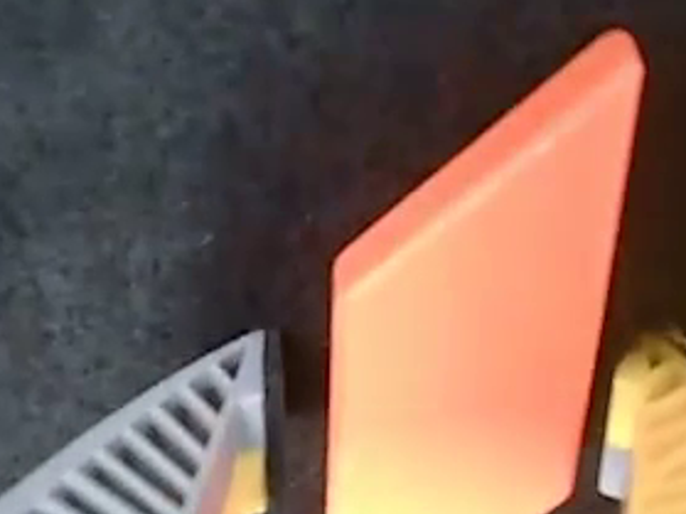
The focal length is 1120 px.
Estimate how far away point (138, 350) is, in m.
0.11
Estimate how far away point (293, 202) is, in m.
0.10
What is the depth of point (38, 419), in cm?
11.5
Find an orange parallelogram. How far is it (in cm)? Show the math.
Location: (470, 291)
Edge pixels: (333, 320), (593, 363)
Size in pixels = sqrt((593 - 333)^2 + (363 - 320)^2) = 264 px
Real size ≈ 2.6 cm
Distance from the camera = focal length * real size / size in pixels = 1120 * 2.6 / 264 = 11.0 cm
